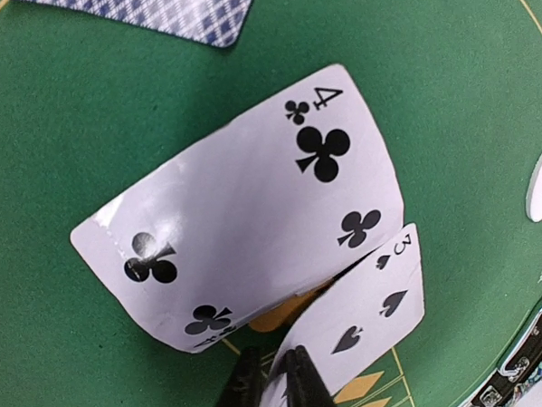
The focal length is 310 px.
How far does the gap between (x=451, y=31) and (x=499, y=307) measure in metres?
0.19

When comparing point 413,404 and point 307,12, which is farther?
point 413,404

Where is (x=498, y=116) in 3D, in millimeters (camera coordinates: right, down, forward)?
(93, -35, 100)

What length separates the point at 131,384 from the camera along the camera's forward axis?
0.10 m

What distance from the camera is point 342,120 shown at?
79mm

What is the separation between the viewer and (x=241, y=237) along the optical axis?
0.08 metres

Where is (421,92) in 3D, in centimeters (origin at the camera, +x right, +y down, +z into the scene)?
(4.7, -3.4, 8.5)

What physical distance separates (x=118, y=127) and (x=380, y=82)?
0.07m

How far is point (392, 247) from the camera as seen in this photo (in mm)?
103

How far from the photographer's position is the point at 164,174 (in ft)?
0.23

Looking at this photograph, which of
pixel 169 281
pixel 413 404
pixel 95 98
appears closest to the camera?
pixel 95 98

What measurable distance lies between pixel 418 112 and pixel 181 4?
0.07 meters

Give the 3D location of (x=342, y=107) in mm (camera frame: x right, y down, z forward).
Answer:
(19, -25, 78)

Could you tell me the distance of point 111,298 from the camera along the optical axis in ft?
0.26

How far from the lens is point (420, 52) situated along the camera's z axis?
0.259ft

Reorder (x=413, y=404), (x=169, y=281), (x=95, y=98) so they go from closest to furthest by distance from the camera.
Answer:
(x=95, y=98) < (x=169, y=281) < (x=413, y=404)

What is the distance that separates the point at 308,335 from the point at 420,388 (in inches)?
5.75

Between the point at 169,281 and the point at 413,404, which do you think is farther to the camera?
the point at 413,404

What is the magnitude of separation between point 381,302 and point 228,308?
0.06 m

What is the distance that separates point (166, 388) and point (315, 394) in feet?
0.23

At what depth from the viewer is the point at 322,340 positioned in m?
0.11

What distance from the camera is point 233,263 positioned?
0.08 m
